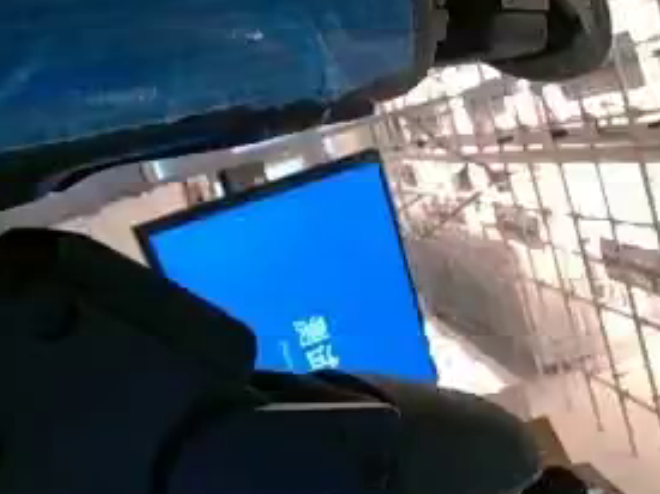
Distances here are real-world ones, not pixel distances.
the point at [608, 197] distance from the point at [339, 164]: 402.0 cm
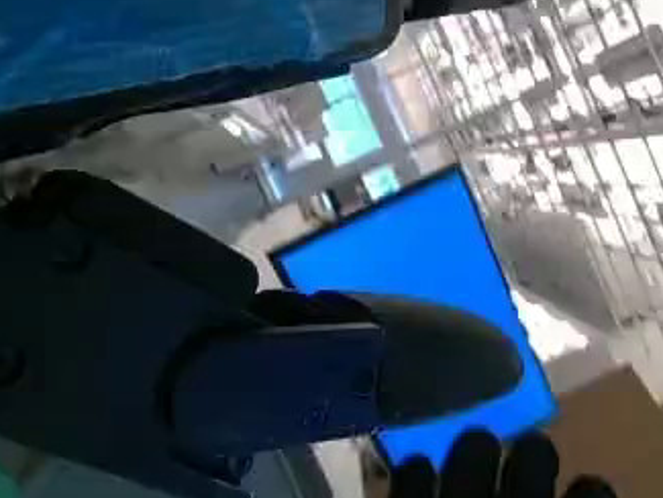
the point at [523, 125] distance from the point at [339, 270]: 497.2 cm
